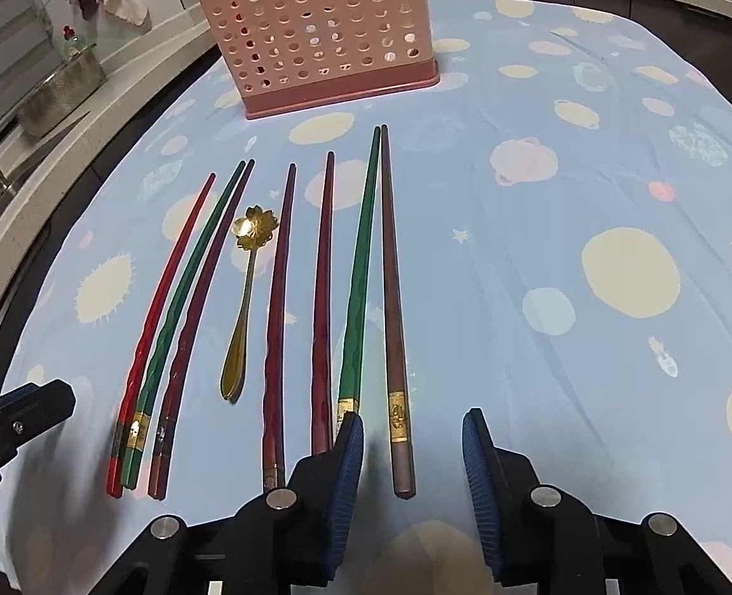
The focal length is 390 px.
Find the depth of the spot at pixel (225, 75). Give it in millimetres. Just the number.
473

Find the distance between the spot at pixel (484, 309) and the camera. Give it in millimetres. Just the number.
163

Does the spot at pixel (225, 225) or the spot at pixel (528, 470) sit farther from the camera?
spot at pixel (225, 225)

Of the two, the spot at pixel (342, 56) and the spot at pixel (688, 441), which is closest to the camera?
spot at pixel (688, 441)

Please give distance of the spot at pixel (617, 257) from the spot at pixel (225, 75). Give it in millimetres. Just the number.
539

what is distance of the spot at pixel (617, 257) to the camera
Give it in millimetres. Just the number.
161

